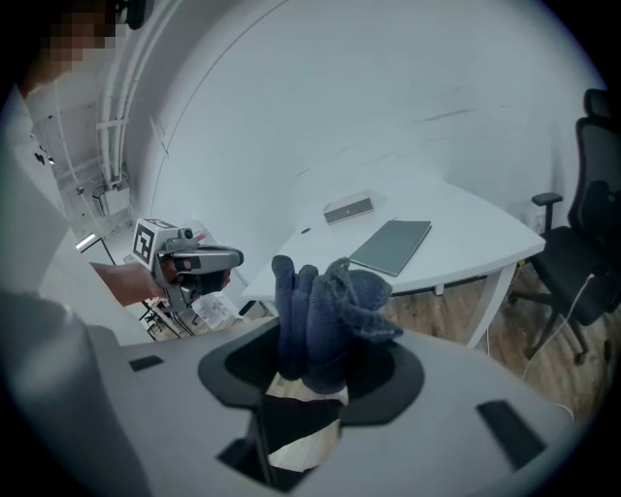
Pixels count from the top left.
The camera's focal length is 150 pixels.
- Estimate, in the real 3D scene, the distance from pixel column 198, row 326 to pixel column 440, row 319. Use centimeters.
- 261.9 cm
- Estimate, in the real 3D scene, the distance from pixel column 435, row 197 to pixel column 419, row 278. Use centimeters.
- 40.7 cm
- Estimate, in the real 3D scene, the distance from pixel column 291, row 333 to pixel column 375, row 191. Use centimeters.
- 73.2 cm
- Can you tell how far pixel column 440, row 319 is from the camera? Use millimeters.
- 623 mm
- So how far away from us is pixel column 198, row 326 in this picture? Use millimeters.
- 1616 mm
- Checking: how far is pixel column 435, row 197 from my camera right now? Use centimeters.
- 43.6 cm
